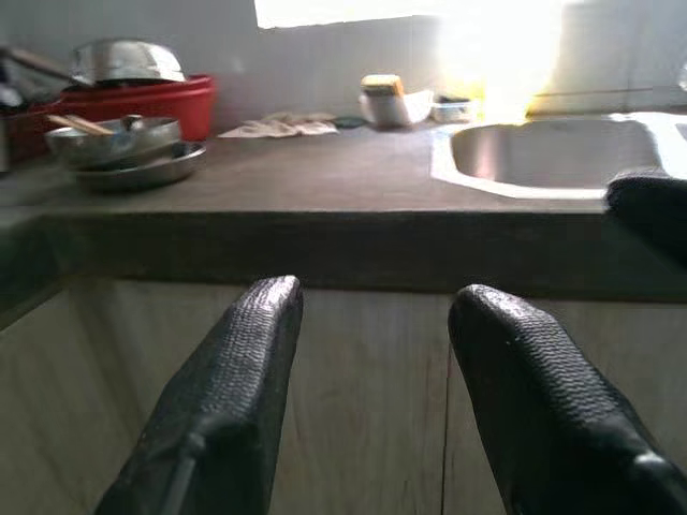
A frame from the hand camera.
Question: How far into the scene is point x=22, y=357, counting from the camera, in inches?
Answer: 17.9 inches.

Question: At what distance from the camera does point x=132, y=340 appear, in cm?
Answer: 55.7 centimeters from the camera.

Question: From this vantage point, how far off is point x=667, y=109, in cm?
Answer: Looks like 79.2 centimeters.

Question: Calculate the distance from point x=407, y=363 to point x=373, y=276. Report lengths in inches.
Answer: Approximately 4.8 inches.

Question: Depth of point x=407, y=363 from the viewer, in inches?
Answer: It's 18.9 inches away.

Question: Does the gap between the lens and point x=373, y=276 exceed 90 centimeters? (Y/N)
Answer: N

